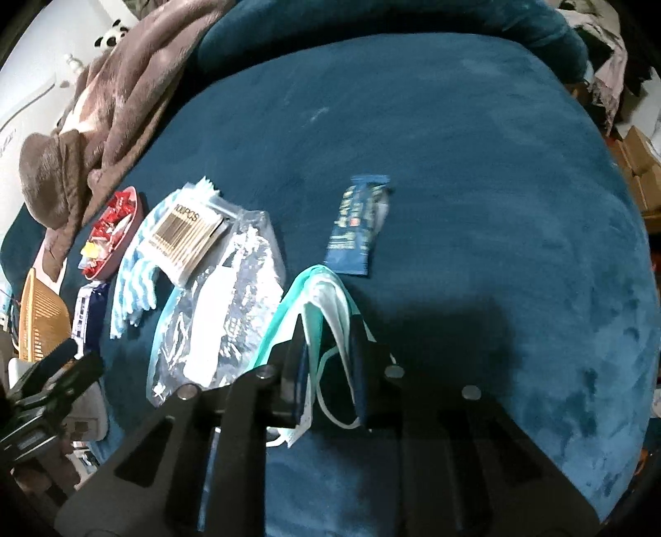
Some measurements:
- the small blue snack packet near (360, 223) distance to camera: 6.7 inches
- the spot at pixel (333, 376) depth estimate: 5.9 inches
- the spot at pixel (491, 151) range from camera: 7.1 inches
